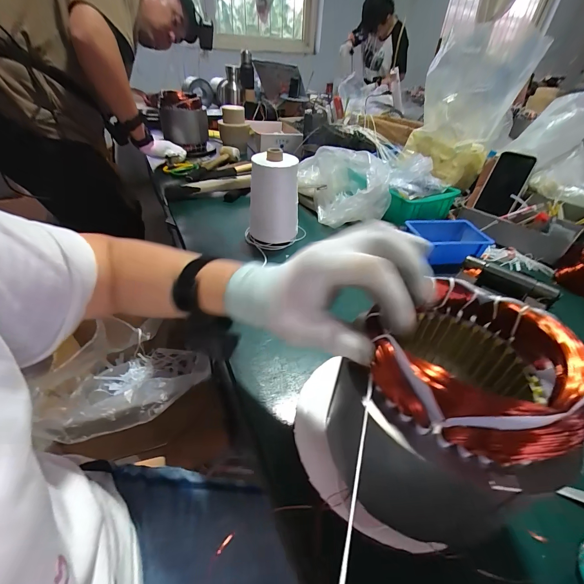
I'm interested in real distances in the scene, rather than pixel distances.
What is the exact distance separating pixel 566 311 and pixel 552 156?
1.280 ft

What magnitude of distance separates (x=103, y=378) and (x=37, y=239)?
727 millimetres

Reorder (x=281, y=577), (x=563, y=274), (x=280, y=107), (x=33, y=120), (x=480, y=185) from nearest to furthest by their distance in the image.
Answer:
(x=281, y=577)
(x=563, y=274)
(x=480, y=185)
(x=33, y=120)
(x=280, y=107)

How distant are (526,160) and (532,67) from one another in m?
0.180

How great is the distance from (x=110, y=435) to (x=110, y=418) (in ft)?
0.109

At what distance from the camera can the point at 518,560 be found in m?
0.224

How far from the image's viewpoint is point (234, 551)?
1.233ft

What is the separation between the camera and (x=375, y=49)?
187.0 cm

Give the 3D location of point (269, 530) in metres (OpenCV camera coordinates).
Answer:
(-0.030, 0.314, 0.389)

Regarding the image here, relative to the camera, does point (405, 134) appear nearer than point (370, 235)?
No

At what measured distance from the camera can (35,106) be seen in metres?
0.773

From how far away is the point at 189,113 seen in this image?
101.3cm

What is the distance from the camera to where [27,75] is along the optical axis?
0.752m

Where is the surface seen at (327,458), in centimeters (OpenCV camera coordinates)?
(3.5, 16.2, 28.8)

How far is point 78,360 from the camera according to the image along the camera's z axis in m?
0.724

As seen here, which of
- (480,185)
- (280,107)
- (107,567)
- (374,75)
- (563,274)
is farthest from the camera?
(374,75)

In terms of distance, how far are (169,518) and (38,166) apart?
93.6 centimetres

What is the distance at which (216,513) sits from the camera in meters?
0.403

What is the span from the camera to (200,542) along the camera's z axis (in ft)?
1.232

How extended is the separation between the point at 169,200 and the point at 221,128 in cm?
49.0

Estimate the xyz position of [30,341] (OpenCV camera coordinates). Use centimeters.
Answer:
(-21.6, 4.1, 24.4)

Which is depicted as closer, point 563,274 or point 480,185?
point 563,274

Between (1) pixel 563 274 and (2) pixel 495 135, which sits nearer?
(1) pixel 563 274
